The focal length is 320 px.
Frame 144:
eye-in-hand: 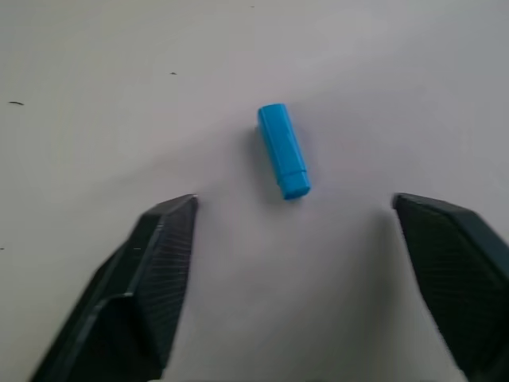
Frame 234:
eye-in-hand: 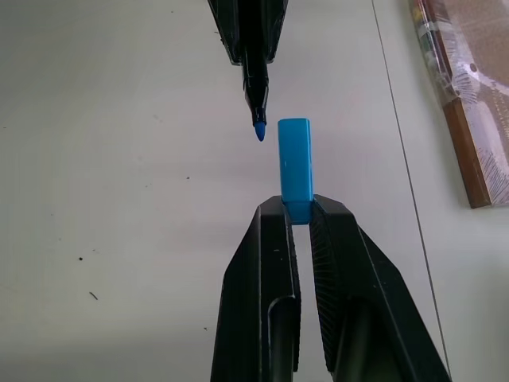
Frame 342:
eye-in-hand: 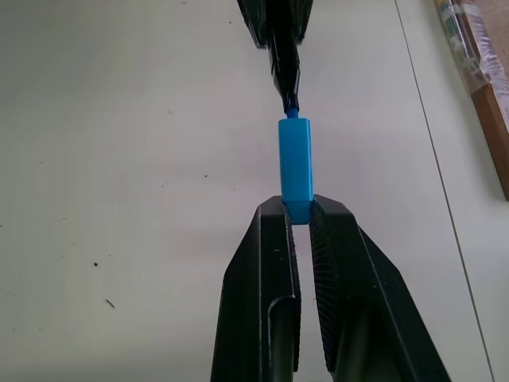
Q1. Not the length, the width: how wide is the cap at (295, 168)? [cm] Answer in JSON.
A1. {"estimate_cm": 1.0}

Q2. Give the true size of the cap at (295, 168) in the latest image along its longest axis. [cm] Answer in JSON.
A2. {"estimate_cm": 3.5}

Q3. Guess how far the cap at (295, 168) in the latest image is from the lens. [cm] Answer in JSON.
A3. {"estimate_cm": 10.0}

